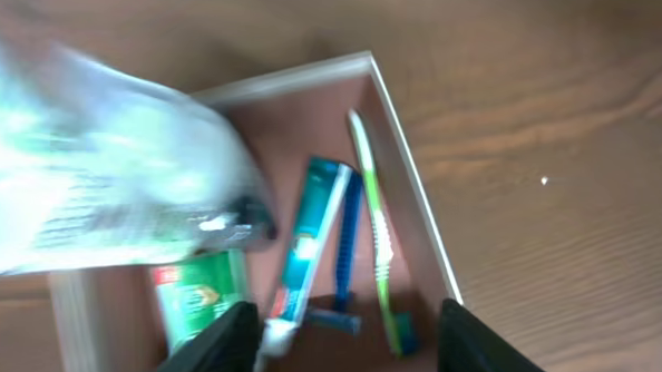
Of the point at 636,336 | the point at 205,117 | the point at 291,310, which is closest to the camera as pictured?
the point at 205,117

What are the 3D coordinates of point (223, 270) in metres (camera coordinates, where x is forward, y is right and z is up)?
(0.244, -0.072, -0.057)

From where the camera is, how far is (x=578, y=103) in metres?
0.308

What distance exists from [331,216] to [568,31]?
0.899 ft

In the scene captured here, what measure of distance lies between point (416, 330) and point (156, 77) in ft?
0.948

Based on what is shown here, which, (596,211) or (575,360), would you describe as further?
(596,211)

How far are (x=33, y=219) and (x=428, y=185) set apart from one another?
0.246 m

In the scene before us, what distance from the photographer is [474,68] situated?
312 mm

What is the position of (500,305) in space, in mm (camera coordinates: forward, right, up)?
(273, 131, -92)

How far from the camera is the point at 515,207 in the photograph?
0.288m

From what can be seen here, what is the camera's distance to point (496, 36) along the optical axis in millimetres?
320

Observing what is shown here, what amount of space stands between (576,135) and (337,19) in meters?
0.229

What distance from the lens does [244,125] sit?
255mm

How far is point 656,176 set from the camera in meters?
0.296

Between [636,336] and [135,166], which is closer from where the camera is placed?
[135,166]

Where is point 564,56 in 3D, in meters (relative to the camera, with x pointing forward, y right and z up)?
(0.317, 0.208, 0.116)

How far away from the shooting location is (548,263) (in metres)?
0.280

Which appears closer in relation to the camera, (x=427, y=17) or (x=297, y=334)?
(x=297, y=334)

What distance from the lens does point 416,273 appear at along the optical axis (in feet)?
0.836

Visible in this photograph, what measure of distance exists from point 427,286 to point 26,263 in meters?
0.203

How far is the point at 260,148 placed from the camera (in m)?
0.291

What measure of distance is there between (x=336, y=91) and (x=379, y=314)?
0.534 feet

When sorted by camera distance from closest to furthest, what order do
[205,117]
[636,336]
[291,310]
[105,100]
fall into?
[105,100] → [205,117] → [291,310] → [636,336]
